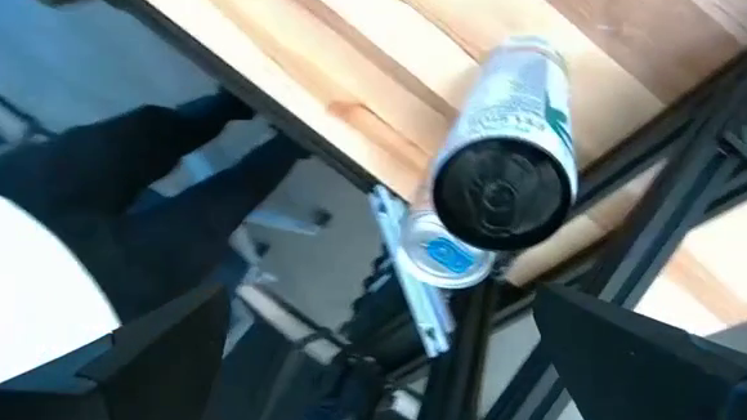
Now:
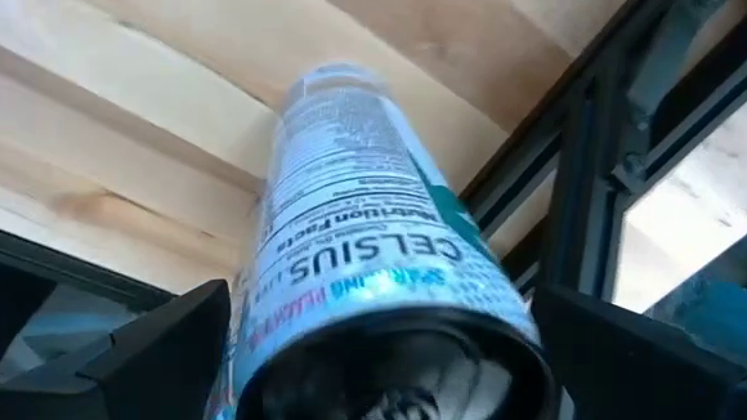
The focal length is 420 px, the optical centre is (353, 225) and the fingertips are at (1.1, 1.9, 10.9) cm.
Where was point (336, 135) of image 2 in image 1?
[511, 77]
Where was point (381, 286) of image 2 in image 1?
[503, 130]
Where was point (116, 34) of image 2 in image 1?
[394, 5]
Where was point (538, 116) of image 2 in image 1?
[694, 92]
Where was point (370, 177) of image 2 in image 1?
[517, 96]
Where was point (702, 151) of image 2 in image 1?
out of view
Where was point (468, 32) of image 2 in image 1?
[642, 18]
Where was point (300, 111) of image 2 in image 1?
[495, 63]
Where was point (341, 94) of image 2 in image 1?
[524, 55]
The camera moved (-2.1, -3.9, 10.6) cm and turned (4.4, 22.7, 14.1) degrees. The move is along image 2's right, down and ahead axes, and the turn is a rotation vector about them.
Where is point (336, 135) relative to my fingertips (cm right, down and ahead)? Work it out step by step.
In image 1: (511, 77)
Lens distortion: small
Corrected for the turn = (511, 77) rotated by (-4.4, -22.7, -14.1) degrees = (304, 107)
Shift in x = 304 - 336 = -32 px
Pixels from centre = 304 - 353 = -49 px
Depth = (focal length * move right - pixels from centre * move ahead) / shift = (420 * (-2.1) - (-49) * 10.6) / (-32) = (-882 - (-519.4)) / (-32) = -362.6 / (-32) = 11.3 cm
Right of the camera = (x - centre x) * depth / focal length = (336 - 353) * 11.3 / 420 = -0.5 cm
Down from the camera = (y - centre y) * depth / focal length = (135 - 225) * 11.3 / 420 = -2.4 cm
Offset = (right, down, depth) - fingertips = (-0.5, -2.4, 11.3) - (1.1, 1.9, 10.9) = (-1.6, -4.3, 0.4) cm
Between the fingers? no
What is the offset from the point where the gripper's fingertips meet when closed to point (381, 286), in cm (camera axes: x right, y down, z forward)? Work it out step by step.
In image 1: (503, 130)
Lens distortion: small
Corrected for the turn = (503, 130) rotated by (-4.4, -22.7, -14.1) degrees = (310, 156)
Shift in y = 156 - 286 = -130 px
Pixels from centre = 156 - 225 = -69 px
Depth = (focal length * move down - pixels from centre * move ahead) / shift = (420 * (-3.9) - (-69) * 10.6) / (-130) = (-1638 - (-731.4)) / (-130) = -906.6 / (-130) = 7.0 cm
Right of the camera = (x - centre x) * depth / focal length = (381 - 353) * 7.0 / 420 = 0.5 cm
Down from the camera = (y - centre y) * depth / focal length = (286 - 225) * 7.0 / 420 = 1.0 cm
Offset = (right, down, depth) - fingertips = (0.5, 1.0, 7.0) - (1.1, 1.9, 10.9) = (-0.6, -0.9, -3.9) cm
Between the fingers? no
